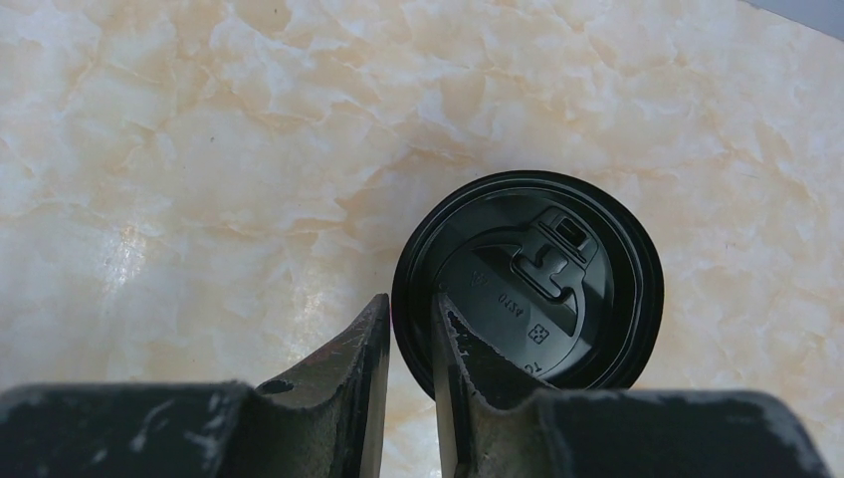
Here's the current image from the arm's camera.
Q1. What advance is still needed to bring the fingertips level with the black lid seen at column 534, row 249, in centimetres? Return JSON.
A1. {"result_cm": 2.2}

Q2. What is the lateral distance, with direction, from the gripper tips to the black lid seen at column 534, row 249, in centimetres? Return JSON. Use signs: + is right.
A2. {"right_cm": 4.6}

